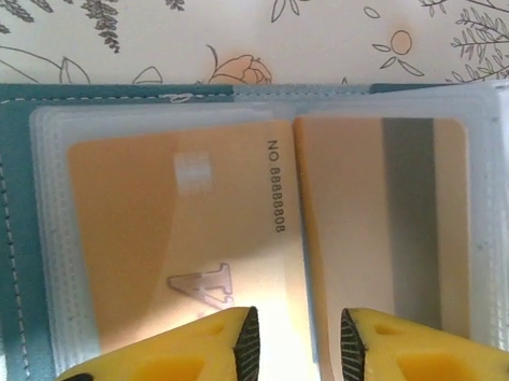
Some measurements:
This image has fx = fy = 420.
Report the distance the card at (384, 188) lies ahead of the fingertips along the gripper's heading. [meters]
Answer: 0.013m
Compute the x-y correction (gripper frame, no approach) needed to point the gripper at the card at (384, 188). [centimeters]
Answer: 1.8cm to the right / 2.8cm up
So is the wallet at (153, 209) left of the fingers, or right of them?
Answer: Left
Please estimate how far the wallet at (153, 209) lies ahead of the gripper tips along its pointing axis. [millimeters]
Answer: 18mm
